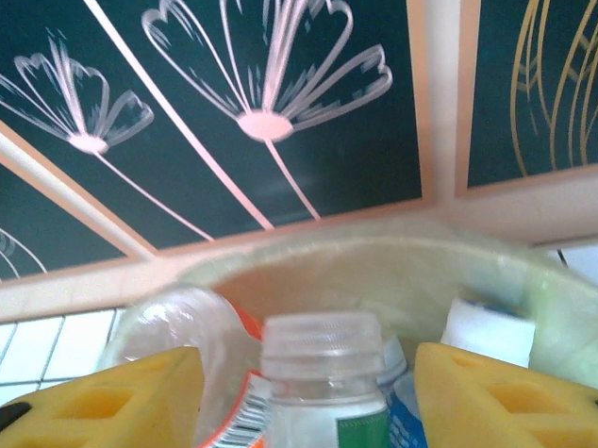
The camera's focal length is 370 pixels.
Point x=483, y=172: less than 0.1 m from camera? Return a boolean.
False
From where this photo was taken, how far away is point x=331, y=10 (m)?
0.226 m.
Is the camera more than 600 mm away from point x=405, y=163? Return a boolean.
False
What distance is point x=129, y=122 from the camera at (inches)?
11.5 in.
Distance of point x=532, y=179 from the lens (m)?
0.351 m.
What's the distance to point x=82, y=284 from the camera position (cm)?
51.4 cm.
